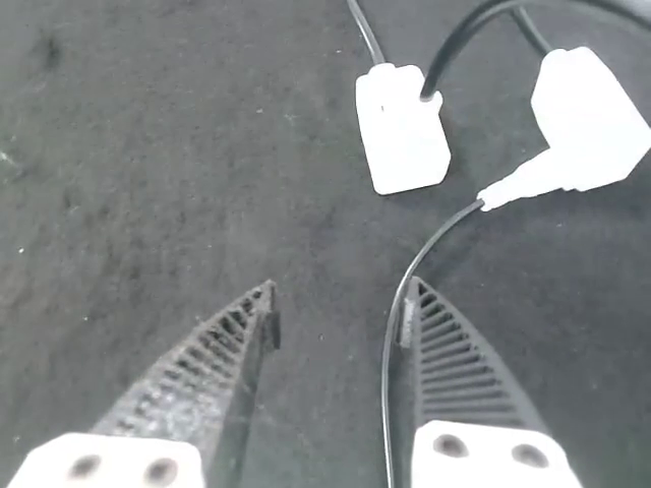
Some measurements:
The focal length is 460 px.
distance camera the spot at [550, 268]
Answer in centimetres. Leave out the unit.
17.3

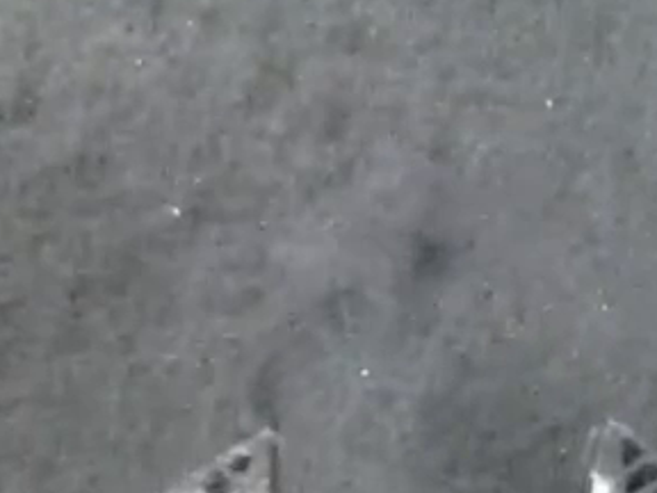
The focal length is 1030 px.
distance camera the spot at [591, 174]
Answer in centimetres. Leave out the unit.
15.0

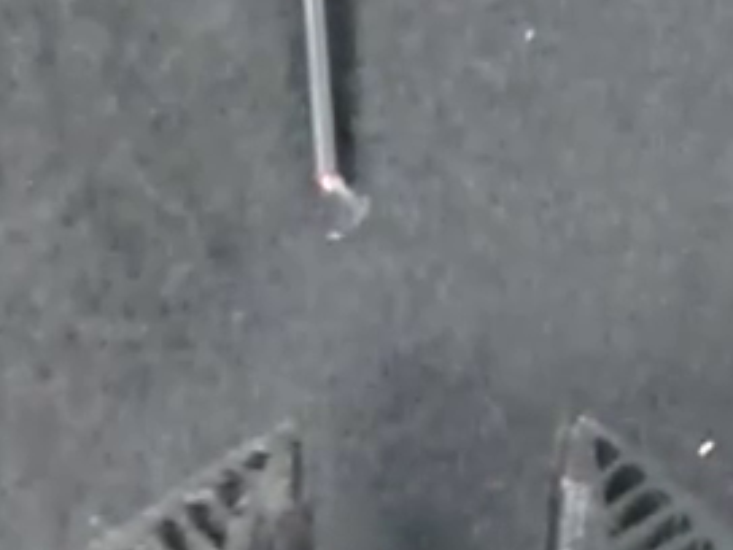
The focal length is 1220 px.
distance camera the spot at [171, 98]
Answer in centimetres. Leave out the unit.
13.6

